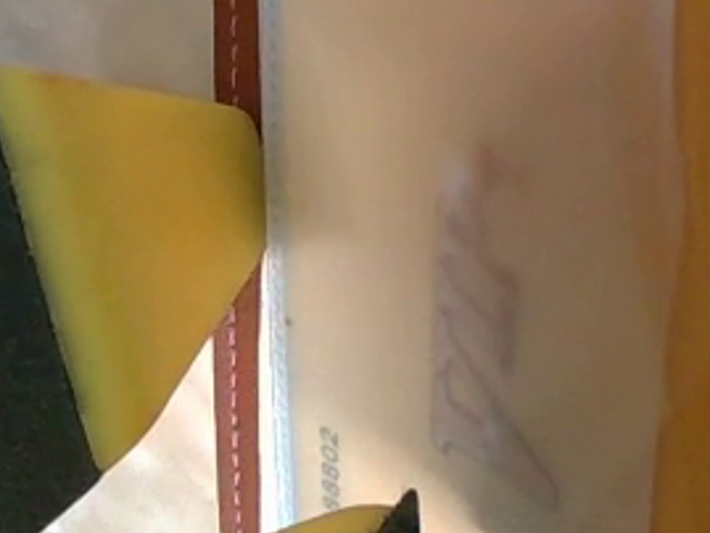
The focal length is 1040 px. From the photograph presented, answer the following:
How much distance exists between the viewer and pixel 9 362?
89 millimetres

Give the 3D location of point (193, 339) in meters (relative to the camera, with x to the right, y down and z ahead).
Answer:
(-0.015, 0.007, 0.104)

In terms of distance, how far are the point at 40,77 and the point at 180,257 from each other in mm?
22

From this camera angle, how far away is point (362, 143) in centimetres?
10.2

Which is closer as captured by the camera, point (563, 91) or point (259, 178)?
point (563, 91)

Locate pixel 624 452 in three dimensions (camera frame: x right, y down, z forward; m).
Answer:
(0.023, 0.016, 0.089)

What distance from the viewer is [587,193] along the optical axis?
3.32 inches

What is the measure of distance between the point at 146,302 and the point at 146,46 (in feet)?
0.159

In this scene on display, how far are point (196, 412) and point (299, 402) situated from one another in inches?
1.47

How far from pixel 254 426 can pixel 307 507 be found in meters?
0.020

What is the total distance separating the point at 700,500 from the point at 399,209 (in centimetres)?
3.8

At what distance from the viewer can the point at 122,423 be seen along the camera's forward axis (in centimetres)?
9.5

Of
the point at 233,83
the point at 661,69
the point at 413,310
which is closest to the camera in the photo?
the point at 661,69

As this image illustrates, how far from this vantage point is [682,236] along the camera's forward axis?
0.260 ft

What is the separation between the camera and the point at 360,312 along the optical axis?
108 millimetres

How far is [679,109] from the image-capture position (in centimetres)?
7.7

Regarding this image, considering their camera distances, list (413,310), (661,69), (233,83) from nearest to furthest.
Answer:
(661,69) → (413,310) → (233,83)

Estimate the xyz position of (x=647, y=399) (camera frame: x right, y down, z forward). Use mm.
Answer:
(25, 11, 86)

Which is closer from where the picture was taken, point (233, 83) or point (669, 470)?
point (669, 470)

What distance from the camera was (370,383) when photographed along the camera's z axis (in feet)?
0.359

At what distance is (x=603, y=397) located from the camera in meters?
0.089

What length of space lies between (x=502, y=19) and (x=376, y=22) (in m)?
0.015

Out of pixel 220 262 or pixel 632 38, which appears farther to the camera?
pixel 220 262
